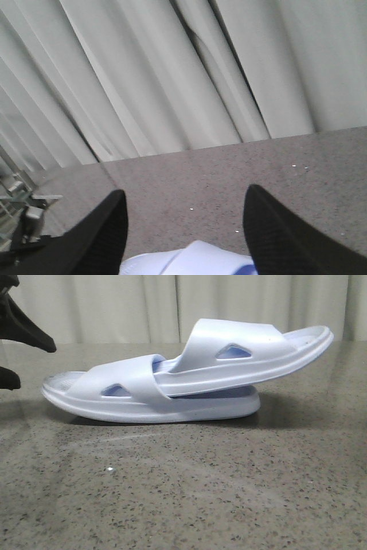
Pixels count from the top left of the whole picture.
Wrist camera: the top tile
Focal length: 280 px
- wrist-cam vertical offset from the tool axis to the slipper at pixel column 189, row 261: down 0.18 m
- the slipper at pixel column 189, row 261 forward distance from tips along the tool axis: 0.15 m
